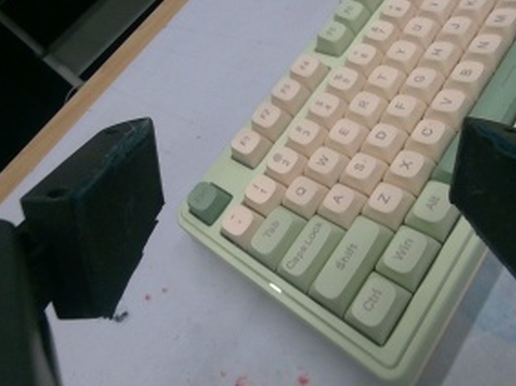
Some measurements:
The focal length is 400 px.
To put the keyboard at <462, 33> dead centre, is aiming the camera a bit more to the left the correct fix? no
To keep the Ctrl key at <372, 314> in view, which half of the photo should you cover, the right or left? left
